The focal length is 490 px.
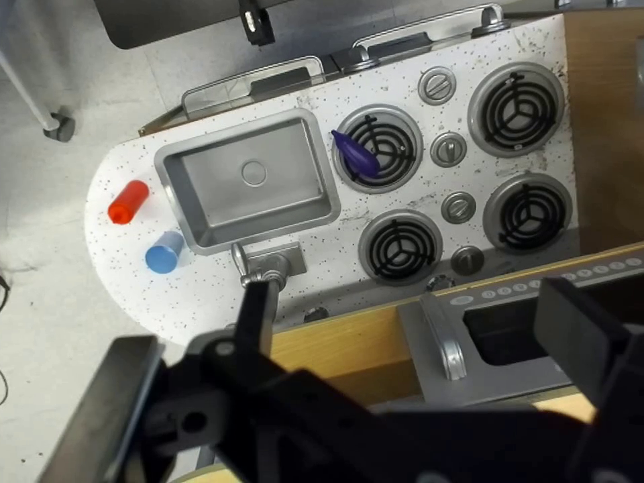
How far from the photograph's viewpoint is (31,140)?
1.281m

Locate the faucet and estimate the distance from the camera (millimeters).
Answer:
[274, 264], 752 millimeters

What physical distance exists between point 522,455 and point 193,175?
0.761 m

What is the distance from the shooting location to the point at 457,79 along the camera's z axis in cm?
69.6

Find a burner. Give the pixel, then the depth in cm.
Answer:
[404, 148], 73.3 cm

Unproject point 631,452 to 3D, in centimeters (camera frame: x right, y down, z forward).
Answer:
(4.7, 3.2, 7.5)

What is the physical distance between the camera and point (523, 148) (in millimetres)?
737

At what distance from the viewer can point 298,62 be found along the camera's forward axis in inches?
31.35

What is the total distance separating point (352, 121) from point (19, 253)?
1.169 metres

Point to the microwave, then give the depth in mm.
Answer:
(496, 336), 521 mm

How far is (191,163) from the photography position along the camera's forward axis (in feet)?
2.576

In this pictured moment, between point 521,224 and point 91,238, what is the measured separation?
0.684 metres

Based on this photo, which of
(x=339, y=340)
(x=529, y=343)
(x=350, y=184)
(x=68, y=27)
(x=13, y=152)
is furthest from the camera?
(x=13, y=152)

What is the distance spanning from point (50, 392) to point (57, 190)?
2.354 ft

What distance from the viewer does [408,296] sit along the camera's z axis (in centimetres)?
78.0

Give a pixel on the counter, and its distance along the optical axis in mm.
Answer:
[174,296], 808 mm

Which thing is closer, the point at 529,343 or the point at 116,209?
the point at 529,343

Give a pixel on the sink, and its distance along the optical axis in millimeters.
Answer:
[296, 188], 804 millimeters

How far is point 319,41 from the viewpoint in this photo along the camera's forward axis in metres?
1.173

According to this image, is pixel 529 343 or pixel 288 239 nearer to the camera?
pixel 529 343

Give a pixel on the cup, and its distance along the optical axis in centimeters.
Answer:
[163, 253], 70.6 centimeters

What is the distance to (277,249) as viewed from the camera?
76.8 centimetres

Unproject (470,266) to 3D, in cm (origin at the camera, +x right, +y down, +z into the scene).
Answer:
(24.3, 4.1, 80.4)
